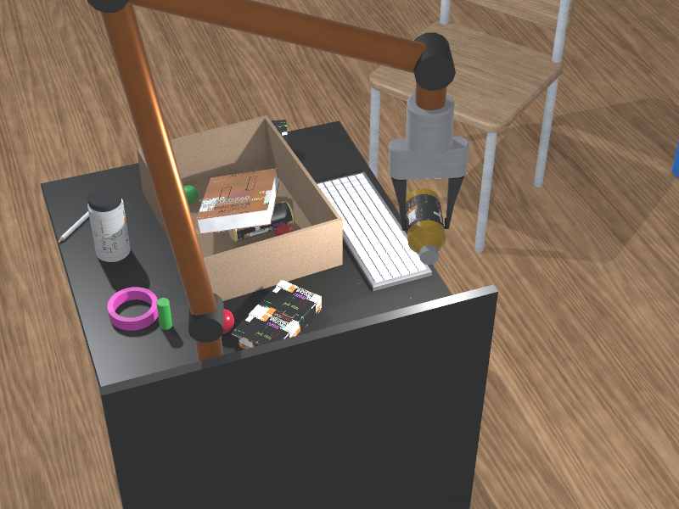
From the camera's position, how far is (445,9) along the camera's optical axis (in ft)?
11.45

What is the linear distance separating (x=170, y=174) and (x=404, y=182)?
14.30 inches

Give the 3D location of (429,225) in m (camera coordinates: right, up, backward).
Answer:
(0.143, 0.047, -1.851)

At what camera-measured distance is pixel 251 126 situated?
2.56 metres

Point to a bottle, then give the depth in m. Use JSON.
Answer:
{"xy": [424, 225], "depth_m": 1.851}

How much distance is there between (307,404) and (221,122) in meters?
1.97

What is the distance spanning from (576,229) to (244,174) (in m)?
1.36

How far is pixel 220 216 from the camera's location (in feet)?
7.66

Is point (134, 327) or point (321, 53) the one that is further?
point (321, 53)

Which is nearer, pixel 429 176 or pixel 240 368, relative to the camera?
pixel 429 176

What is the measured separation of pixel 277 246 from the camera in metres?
2.27

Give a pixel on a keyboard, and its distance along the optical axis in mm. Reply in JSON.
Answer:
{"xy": [373, 232], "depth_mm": 2429}

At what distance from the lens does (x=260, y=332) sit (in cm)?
218.0

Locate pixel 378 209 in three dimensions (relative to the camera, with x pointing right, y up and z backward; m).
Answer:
(0.085, 0.098, -2.488)

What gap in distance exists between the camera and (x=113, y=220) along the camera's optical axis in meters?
2.31

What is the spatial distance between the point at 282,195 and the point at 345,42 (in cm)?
94.5

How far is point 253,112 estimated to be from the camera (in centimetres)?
397.3

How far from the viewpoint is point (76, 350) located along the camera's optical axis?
10.241 feet
